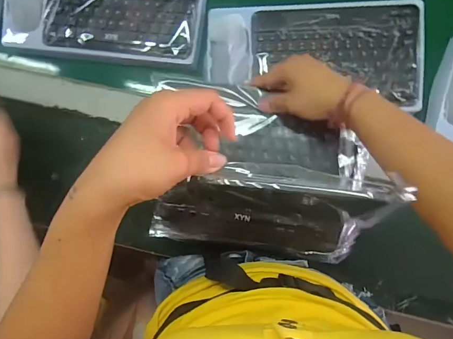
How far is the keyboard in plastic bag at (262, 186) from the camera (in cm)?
47.6
